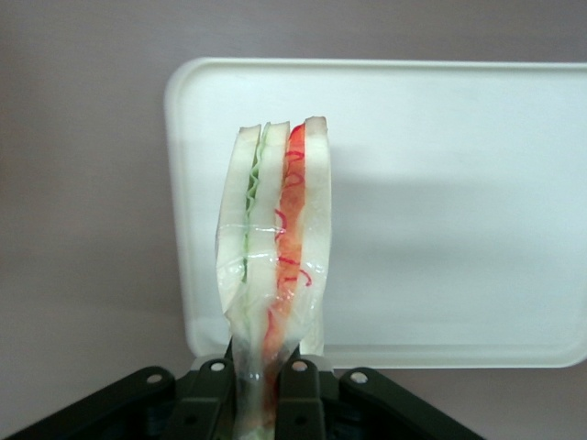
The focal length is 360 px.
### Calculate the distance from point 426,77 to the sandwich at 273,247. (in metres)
0.211m

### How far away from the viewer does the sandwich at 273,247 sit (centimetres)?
12.8cm

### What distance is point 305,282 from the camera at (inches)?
4.9in

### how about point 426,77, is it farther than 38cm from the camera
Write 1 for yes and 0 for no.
0

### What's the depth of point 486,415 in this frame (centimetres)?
36.2cm

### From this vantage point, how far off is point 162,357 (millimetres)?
339mm

